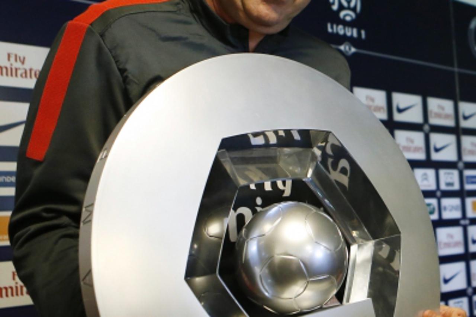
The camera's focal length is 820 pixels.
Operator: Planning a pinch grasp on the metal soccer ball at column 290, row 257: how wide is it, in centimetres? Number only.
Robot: 15.6
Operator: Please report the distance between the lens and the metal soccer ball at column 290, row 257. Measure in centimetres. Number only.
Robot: 110.4
